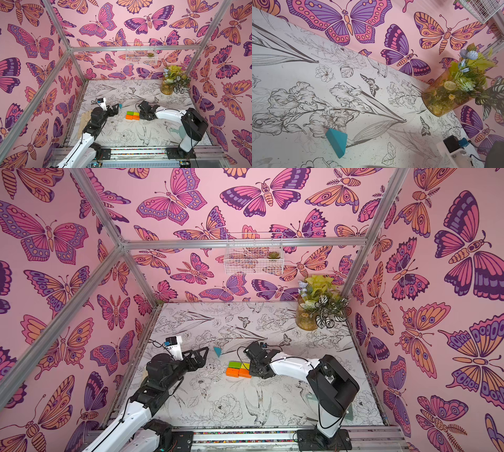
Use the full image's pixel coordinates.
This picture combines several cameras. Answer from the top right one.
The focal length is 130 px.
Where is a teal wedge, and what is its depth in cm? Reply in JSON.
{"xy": [337, 142], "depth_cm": 26.0}
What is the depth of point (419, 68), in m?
0.727
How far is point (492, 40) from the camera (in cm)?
68.0
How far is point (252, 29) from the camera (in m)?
0.323
